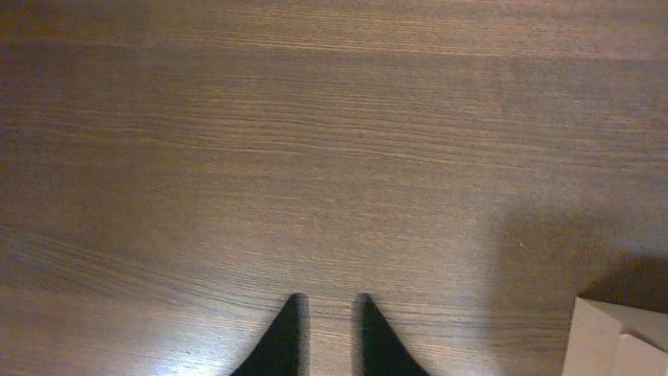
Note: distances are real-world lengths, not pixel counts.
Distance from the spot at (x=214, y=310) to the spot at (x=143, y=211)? roughly 13.2 cm
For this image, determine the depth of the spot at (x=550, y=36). roughly 31.1 cm
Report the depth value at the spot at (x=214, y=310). roughly 35.7 cm
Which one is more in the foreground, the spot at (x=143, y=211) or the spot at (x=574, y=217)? the spot at (x=574, y=217)
